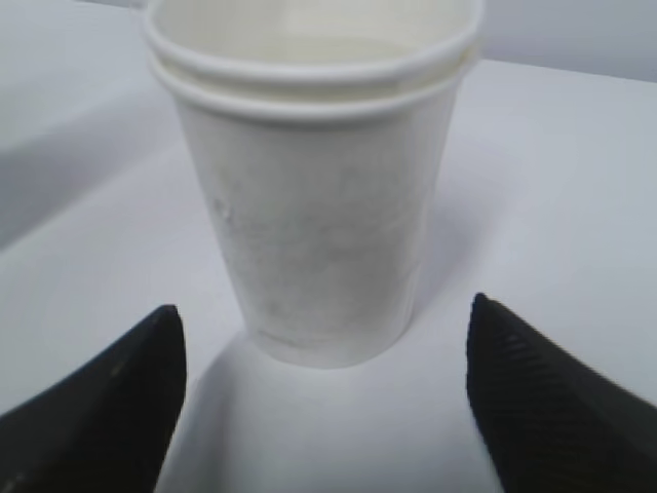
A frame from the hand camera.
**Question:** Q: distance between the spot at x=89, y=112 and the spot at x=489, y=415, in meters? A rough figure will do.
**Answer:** 0.25

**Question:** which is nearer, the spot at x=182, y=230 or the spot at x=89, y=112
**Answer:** spot at x=182, y=230

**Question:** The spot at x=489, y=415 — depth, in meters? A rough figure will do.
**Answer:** 0.11

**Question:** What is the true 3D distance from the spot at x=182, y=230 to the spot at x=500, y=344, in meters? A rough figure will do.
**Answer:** 0.12

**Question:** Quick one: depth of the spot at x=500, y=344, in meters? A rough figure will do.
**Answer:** 0.10

